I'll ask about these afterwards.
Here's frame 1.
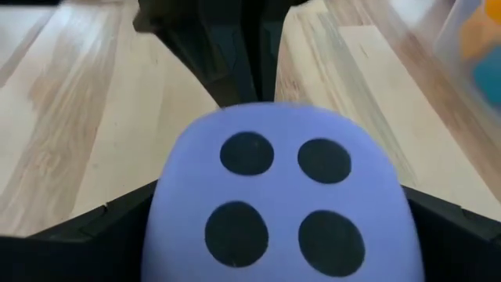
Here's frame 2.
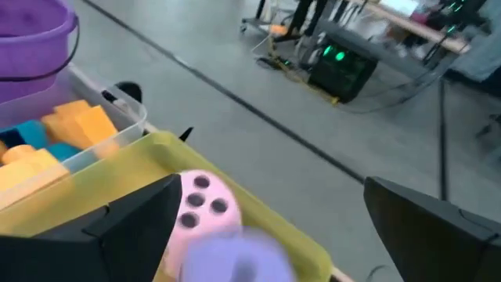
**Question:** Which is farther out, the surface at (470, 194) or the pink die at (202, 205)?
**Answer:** surface at (470, 194)

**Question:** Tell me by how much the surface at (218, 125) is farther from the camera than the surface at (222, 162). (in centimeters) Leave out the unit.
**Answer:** 25

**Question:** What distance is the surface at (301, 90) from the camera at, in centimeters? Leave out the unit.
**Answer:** 254

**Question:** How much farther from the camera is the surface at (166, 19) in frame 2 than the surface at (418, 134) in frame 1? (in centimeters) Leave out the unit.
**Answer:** 266

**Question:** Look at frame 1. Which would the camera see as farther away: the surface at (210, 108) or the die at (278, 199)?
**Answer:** surface at (210, 108)

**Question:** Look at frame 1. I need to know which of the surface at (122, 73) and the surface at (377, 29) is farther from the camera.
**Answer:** surface at (377, 29)

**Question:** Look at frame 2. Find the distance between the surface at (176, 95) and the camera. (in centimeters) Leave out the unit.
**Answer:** 194

